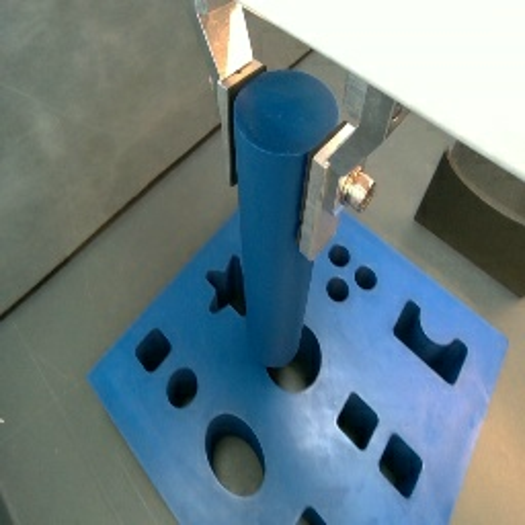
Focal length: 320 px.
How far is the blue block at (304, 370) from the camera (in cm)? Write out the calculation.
True size ≈ 30.4 cm
Edges: (93, 370), (499, 370)
Apparent size = 499 - 93 = 406 px
Distance = focal length * true size / apparent size = 320 * 30.4 / 406 = 24.0 cm
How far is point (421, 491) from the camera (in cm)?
20.4
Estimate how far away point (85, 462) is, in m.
0.257
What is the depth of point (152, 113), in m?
0.381
